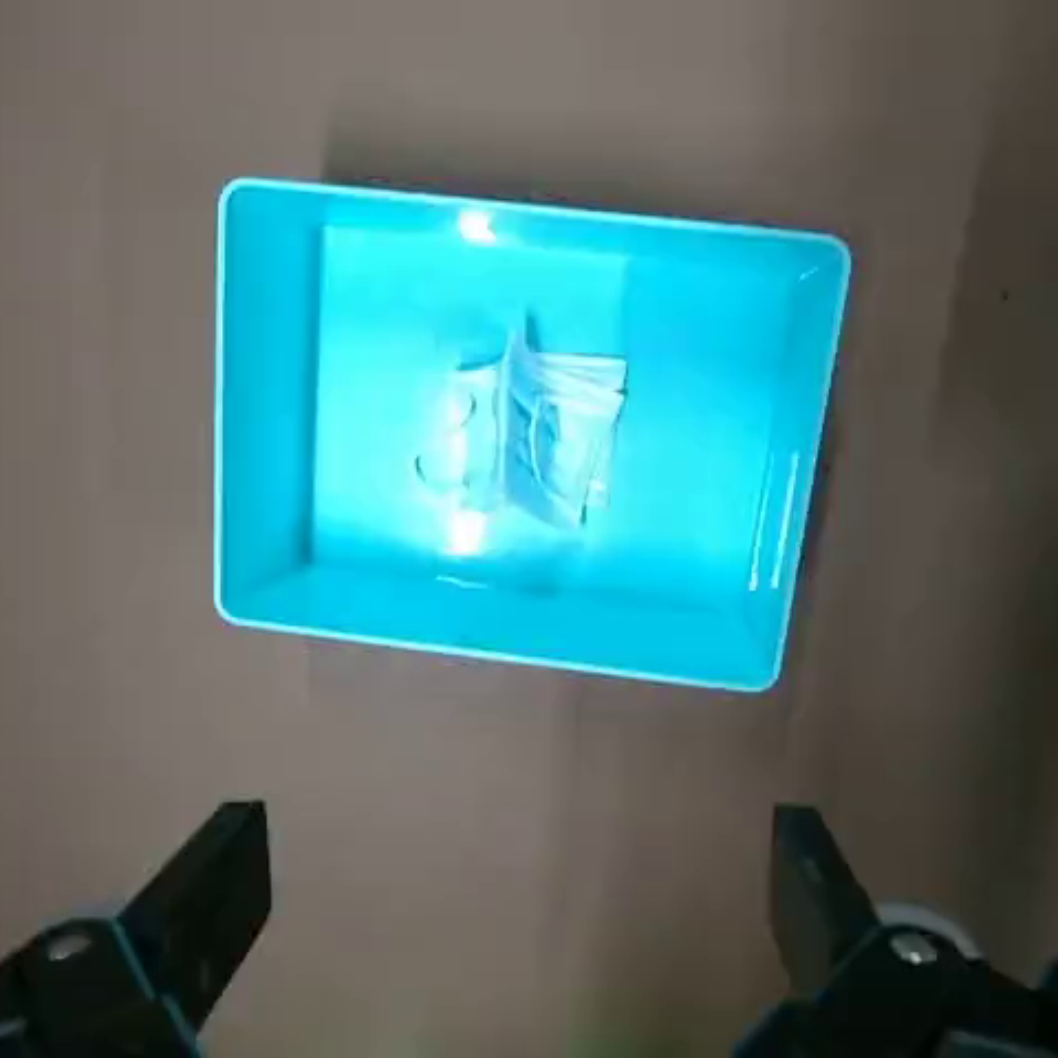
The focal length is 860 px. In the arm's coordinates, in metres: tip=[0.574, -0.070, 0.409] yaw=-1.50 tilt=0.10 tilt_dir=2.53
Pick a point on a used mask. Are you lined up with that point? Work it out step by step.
Used mask: pixel (545, 430)
Where the gripper would land: (605, 495)
Gap right in the picture ≈ -0.036 m
Gap up in the picture ≈ 0.042 m
Picture right, in the arm's axes = (cos(yaw), sin(yaw)) = (cos(-1.50), sin(-1.50)) = (0.071, -0.997)
Picture up, in the arm's axes = (-sin(yaw), cos(yaw)) = (0.997, 0.071)
Move = gap right · picture right + gap up · picture up = -0.036 · (0.071, -0.997) + 0.042 · (0.997, 0.071) = (0.039, 0.039) m
Target = tip + move = (0.574, -0.070) + (0.039, 0.039) = (0.613, -0.031) m
Distance to move = √(0.039² + 0.039²) = 0.055 m
Lined up (within 0.02 m)? 0.055 ≥ 0.02, so no
